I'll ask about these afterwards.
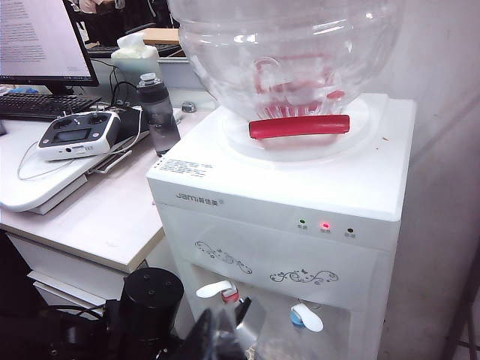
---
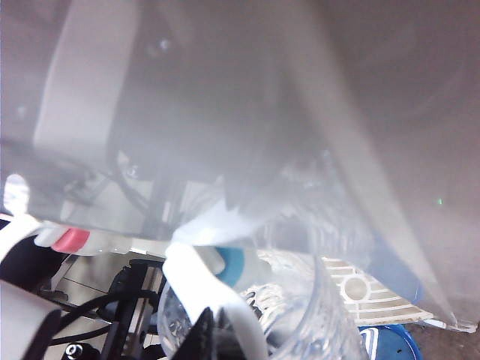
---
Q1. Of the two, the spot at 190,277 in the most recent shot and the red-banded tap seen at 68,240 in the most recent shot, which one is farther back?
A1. the red-banded tap seen at 68,240 in the most recent shot

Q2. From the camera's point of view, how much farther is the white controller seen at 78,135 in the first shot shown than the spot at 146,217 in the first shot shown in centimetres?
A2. 11.1 cm

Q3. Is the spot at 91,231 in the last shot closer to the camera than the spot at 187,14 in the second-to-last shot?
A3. yes

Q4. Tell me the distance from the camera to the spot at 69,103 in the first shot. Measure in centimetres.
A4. 110.5 cm

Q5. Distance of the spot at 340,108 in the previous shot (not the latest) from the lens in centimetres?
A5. 37.4 cm

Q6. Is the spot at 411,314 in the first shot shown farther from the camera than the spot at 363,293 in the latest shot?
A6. yes

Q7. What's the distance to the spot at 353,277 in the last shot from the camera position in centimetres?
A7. 28.1 cm

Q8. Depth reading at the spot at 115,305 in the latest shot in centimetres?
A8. 18.1 cm

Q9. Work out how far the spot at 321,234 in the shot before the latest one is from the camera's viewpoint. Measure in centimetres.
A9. 35.7 cm

